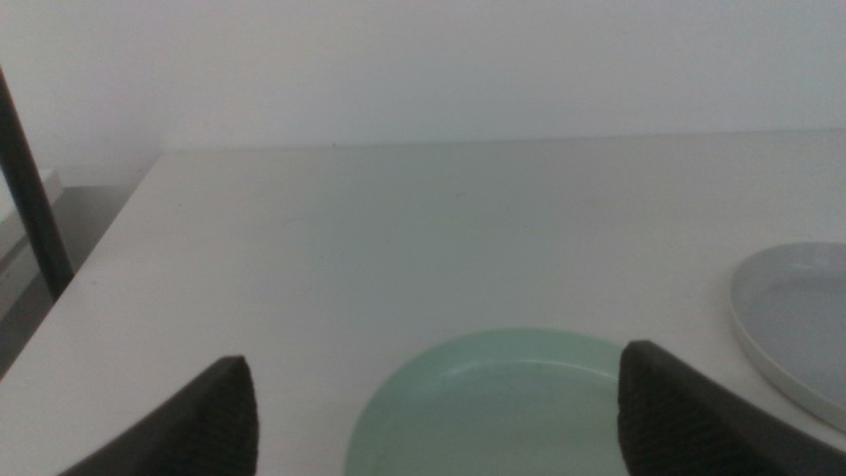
Relative to where the jaws point in the wrist view, the green bowl at x=502, y=405 is 12cm down.
The separation between the fingertips and the grey bowl at x=797, y=324 measures 33cm.
The left/right gap between the gripper fingers and the green bowl at x=502, y=405 measures 4cm to the right.
The horizontal offset in the image from the tool tip to the dark upright post at x=32, y=198 is 27cm to the left.
The along-axis distance from the fingertips to the green bowl at x=502, y=405 works out to 16cm.
